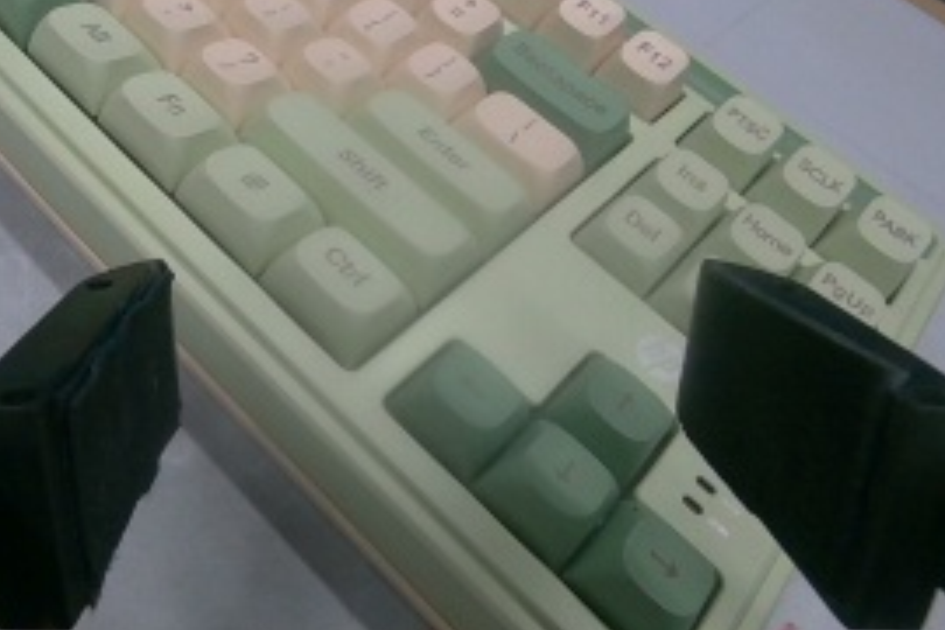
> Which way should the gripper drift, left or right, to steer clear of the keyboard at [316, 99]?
right
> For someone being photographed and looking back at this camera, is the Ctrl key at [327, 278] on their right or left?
right
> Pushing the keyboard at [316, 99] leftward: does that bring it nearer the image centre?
no
